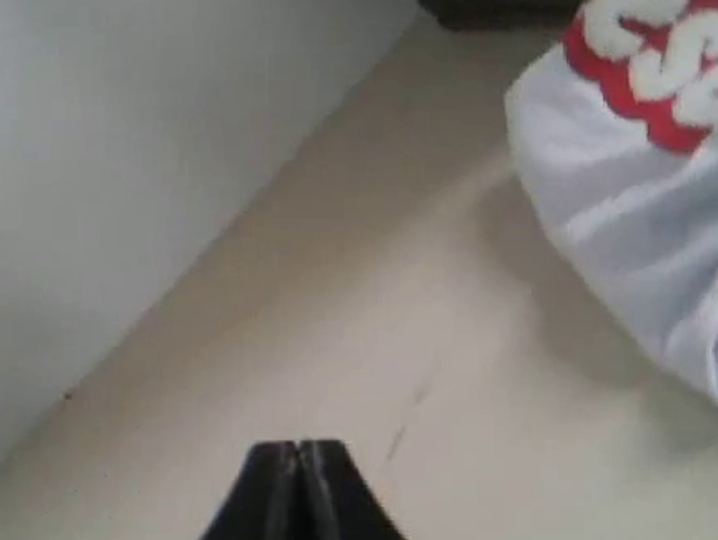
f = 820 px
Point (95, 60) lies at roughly 0.62 metres from the camera.
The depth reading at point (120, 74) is 0.63 metres.
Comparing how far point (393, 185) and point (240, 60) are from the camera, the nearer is point (393, 185).
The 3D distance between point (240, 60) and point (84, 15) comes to 0.12 metres.
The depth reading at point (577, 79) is 0.39 metres.
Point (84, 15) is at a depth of 0.60 metres.
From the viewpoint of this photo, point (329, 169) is 0.63 metres away.
